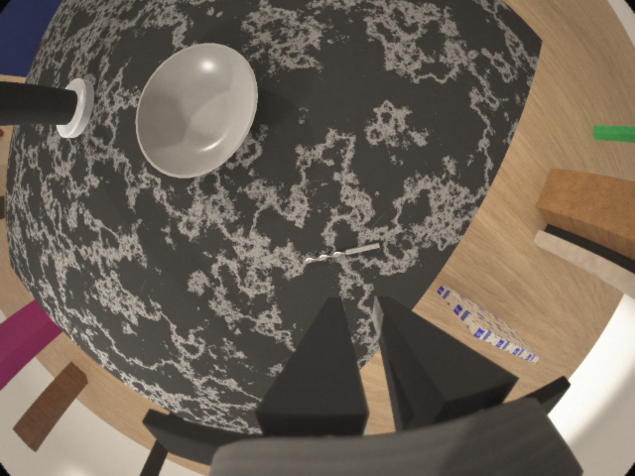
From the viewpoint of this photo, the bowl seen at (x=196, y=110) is 8 inches away.
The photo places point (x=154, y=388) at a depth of 13 inches.
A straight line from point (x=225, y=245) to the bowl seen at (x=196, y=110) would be 6 inches long.
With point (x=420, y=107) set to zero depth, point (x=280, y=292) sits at 2 inches.
